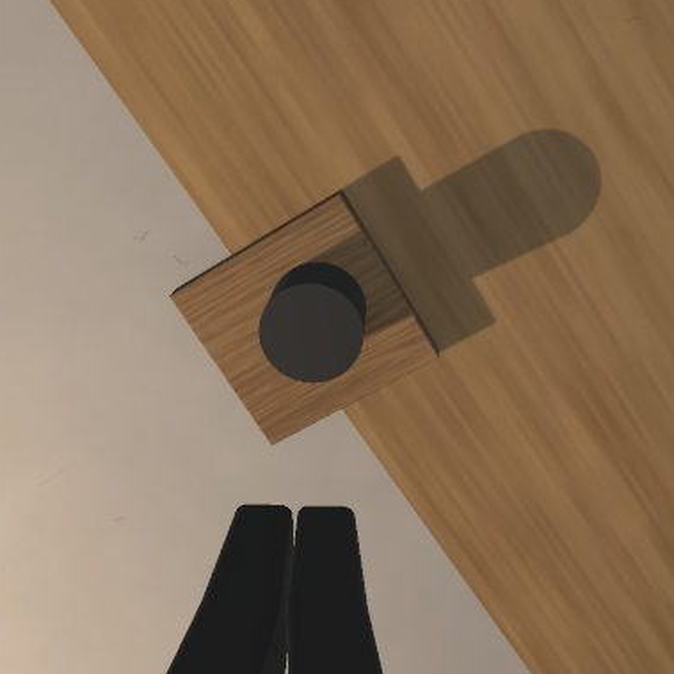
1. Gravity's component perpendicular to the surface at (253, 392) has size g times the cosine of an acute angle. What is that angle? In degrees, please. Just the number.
0
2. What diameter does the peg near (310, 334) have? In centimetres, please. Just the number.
3
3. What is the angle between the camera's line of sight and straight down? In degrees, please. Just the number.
21
